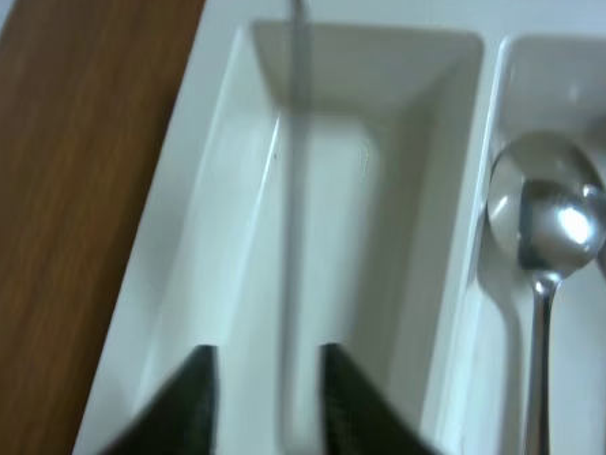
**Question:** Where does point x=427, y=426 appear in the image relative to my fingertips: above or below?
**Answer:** below

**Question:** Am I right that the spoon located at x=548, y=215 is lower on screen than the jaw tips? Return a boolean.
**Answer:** false

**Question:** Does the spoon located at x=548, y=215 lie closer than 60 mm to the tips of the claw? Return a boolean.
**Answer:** false

